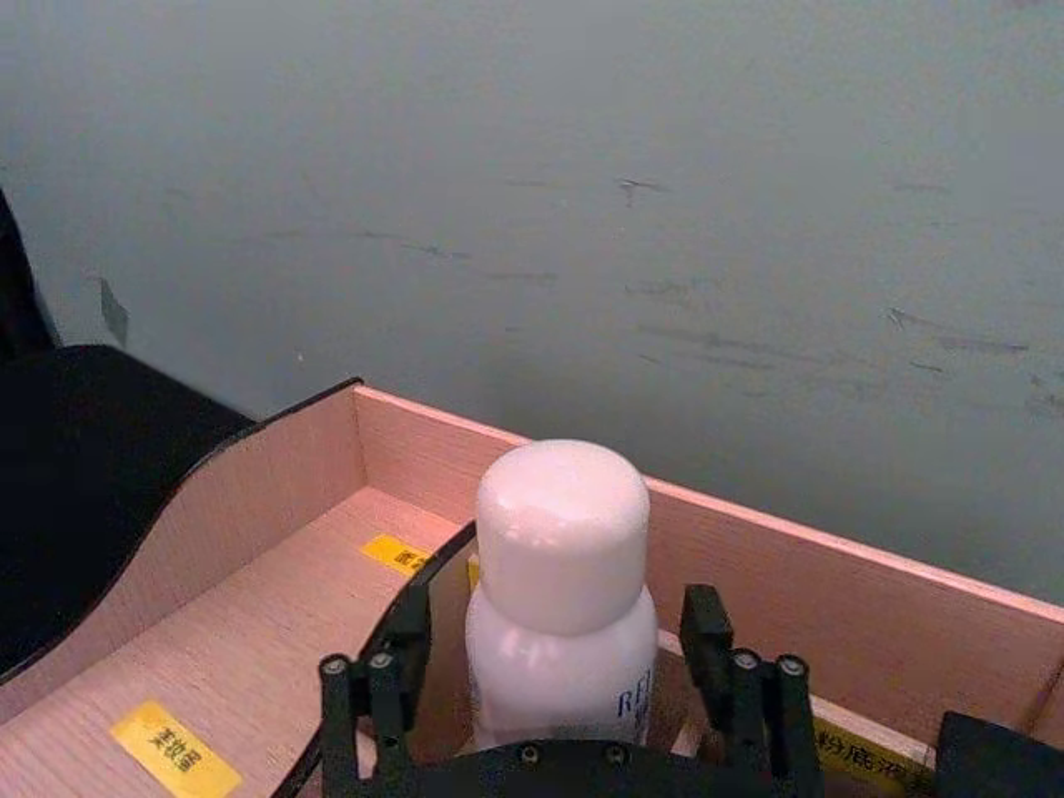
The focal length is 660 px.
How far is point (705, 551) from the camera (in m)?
0.22
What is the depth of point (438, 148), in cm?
32.4
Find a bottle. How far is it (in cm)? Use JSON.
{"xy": [559, 619], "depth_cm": 12.9}
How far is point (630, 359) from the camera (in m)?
0.30
